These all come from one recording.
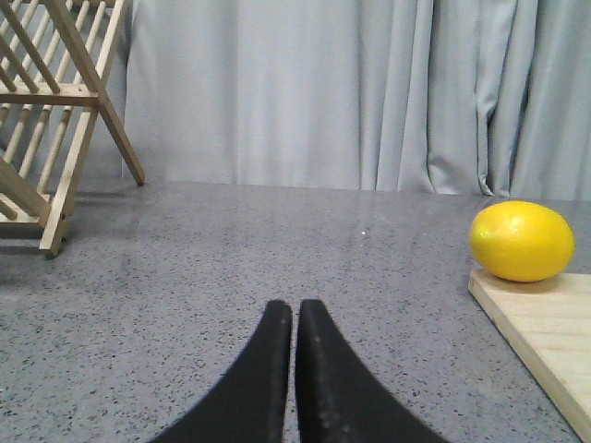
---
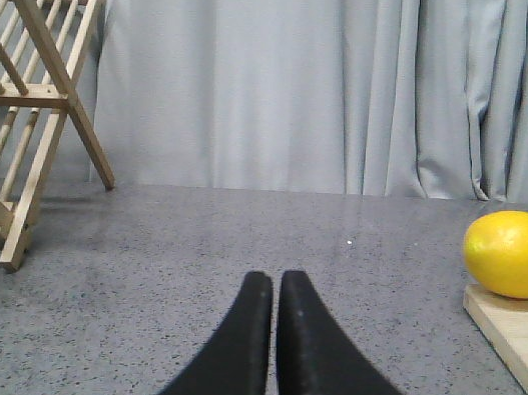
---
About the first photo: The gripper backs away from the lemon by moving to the left.
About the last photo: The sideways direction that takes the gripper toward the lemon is right.
